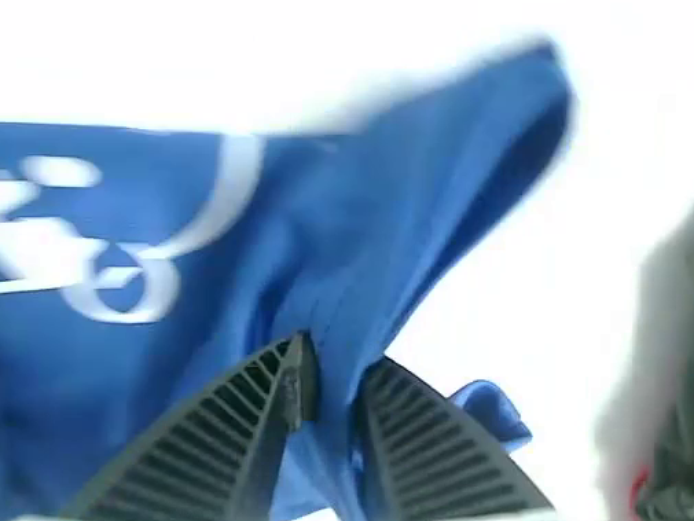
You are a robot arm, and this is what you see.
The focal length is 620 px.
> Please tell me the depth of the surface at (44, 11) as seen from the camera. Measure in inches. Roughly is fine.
The estimated depth of the surface at (44, 11) from the camera is 6 in.
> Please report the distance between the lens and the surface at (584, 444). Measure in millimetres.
The estimated depth of the surface at (584, 444) from the camera is 201 mm.
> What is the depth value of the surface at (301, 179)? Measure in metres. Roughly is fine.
Seen from the camera, the surface at (301, 179) lies at a depth of 0.16 m.
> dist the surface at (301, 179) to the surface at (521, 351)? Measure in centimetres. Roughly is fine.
Going straight from the surface at (301, 179) to the surface at (521, 351) covers 9 cm.
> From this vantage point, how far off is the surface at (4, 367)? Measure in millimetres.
The depth of the surface at (4, 367) is 188 mm.
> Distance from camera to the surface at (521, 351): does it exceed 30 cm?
no
